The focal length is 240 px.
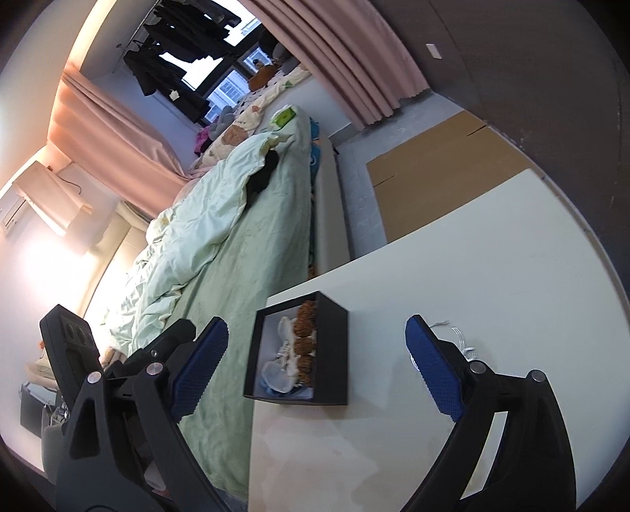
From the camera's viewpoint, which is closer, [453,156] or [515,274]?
[515,274]

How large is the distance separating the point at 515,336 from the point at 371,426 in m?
0.16

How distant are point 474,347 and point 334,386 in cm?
13.9

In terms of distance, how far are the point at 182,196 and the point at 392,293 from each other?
1817mm

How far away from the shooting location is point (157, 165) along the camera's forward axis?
157.8 centimetres

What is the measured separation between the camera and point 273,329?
1.032ft

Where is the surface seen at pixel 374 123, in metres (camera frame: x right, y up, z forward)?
(0.420, 0.924, 1.534)

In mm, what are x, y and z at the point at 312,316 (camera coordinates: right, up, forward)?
(-3, -63, 233)

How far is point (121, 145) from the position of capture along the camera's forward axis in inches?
56.41

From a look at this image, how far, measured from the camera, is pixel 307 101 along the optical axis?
143.2cm

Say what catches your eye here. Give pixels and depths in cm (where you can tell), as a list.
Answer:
- silver bracelet (461, 339)
- box (335, 355): 23.5 cm

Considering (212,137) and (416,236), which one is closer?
(416,236)

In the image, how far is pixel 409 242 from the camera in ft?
0.94

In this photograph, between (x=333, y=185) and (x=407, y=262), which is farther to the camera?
(x=333, y=185)

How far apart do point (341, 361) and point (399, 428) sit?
9.7 centimetres

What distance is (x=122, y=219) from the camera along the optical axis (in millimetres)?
1933

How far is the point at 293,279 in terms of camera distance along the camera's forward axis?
0.52 m

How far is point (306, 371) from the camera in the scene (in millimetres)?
206
